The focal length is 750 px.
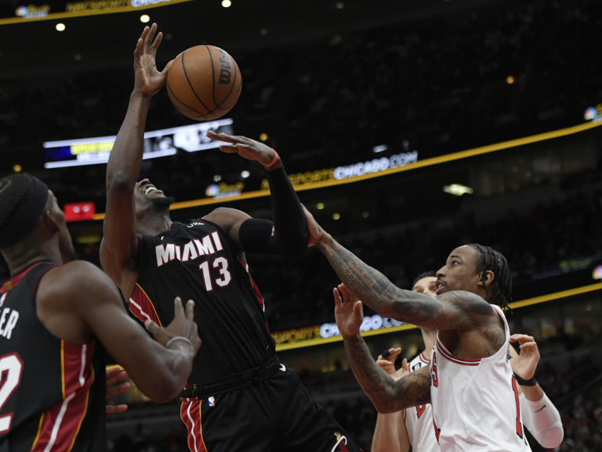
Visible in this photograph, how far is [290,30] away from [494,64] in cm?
741

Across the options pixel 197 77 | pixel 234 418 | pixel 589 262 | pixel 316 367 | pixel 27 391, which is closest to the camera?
pixel 27 391

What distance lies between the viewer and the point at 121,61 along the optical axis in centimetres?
2687

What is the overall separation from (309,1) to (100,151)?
8524mm

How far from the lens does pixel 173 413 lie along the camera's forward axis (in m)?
22.1

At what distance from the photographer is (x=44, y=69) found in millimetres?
26941

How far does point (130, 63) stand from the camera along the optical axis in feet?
88.0

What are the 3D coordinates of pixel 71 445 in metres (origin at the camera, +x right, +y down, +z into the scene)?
(-0.79, 0.75, 2.56)

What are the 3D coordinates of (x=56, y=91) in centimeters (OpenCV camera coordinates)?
(-881, -485, 2678)

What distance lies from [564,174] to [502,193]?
1.91 meters

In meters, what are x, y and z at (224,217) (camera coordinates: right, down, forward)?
(-0.42, -0.04, 4.05)

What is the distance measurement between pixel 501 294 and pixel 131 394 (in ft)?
71.6

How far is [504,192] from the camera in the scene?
2387 centimetres

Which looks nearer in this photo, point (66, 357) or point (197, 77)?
point (66, 357)

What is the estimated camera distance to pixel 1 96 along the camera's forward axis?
26227mm

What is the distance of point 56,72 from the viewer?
27152mm

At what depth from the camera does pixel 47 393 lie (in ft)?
8.31

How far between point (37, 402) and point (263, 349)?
4.74 feet

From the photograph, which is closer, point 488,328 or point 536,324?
point 488,328

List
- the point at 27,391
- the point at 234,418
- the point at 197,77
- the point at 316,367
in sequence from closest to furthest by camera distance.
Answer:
the point at 27,391 → the point at 234,418 → the point at 197,77 → the point at 316,367

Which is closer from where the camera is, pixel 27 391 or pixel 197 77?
pixel 27 391

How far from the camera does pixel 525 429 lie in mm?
15095

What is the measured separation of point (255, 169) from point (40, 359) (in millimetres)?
20817
